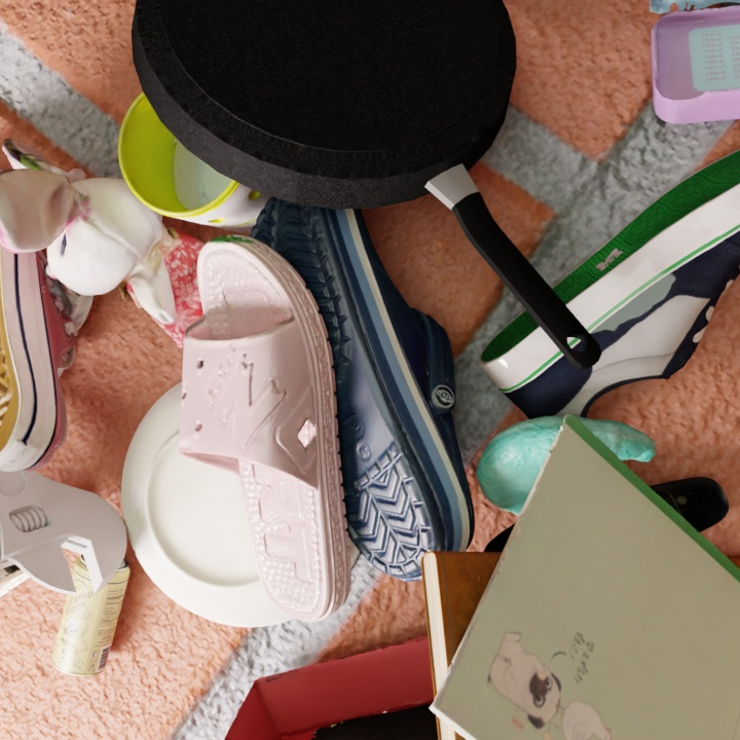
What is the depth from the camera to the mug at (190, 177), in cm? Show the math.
Opposite edges: (123, 117), (254, 225)
Real size across the line of sight: about 10.7 cm
Size in pixels = sqrt((254 - 123)^2 + (225 - 117)^2) = 170 px
Focal length: about 940 px
Depth = focal length * real size / size in pixels = 940 * 10.7 / 170 = 59.2 cm
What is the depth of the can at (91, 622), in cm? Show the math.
Opposite edges: (83, 556), (61, 672)
Real size across the line of sight: about 8.4 cm
Size in pixels = sqrt((83 - 61)^2 + (672 - 556)^2) = 118 px
Depth = focal length * real size / size in pixels = 940 * 8.4 / 118 = 66.9 cm
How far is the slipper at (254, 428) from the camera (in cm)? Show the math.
Opposite edges: (254, 238), (288, 615)
Real size across the line of sight: about 22.2 cm
Size in pixels = sqrt((288 - 254)^2 + (615 - 238)^2) = 379 px
Depth = focal length * real size / size in pixels = 940 * 22.2 / 379 = 55.1 cm
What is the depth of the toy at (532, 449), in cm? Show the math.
Opposite edges: (484, 497), (643, 433)
Real size across the line of sight: about 10.1 cm
Size in pixels = sqrt((643 - 484)^2 + (497 - 433)^2) = 171 px
Depth = focal length * real size / size in pixels = 940 * 10.1 / 171 = 55.5 cm
